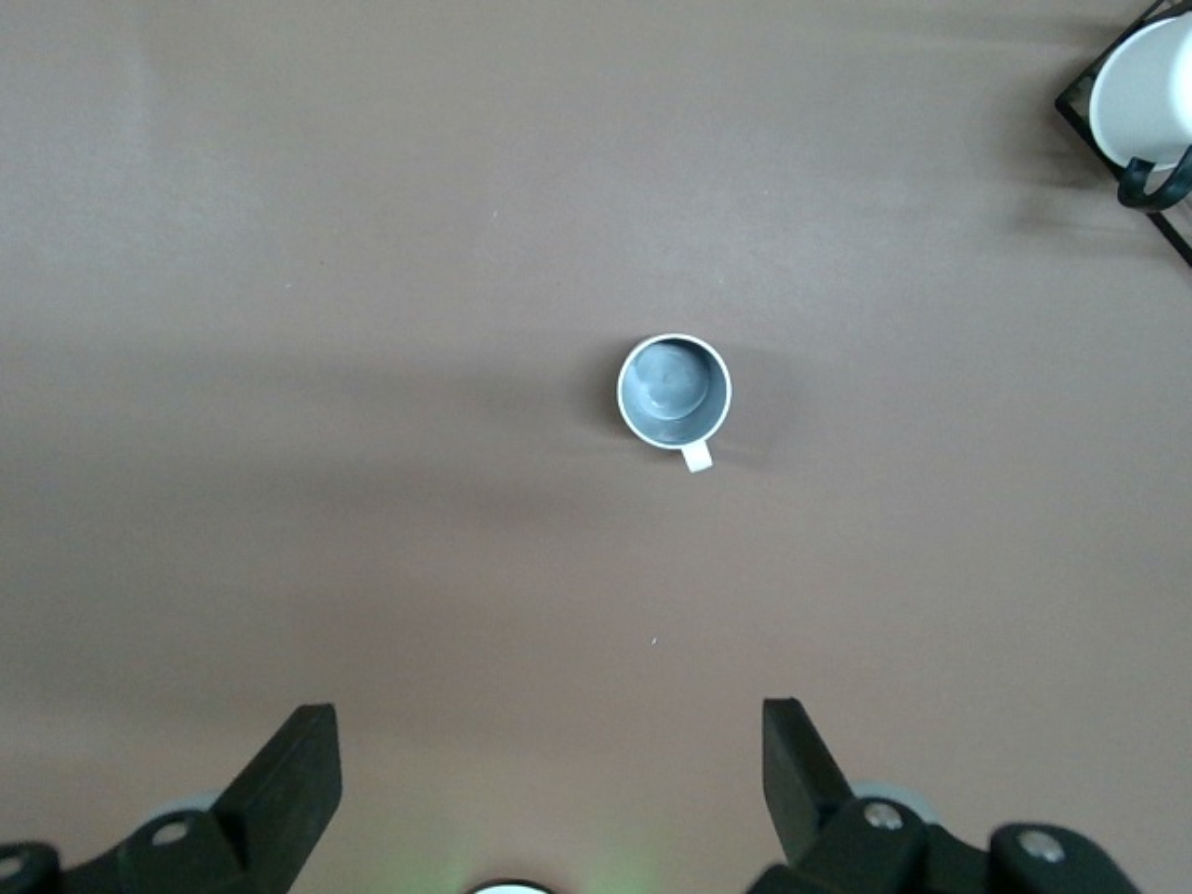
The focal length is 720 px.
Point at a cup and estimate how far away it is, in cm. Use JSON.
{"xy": [673, 390], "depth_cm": 60.8}
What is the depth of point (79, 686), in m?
0.698
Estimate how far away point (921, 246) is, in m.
0.578
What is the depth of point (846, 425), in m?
0.611
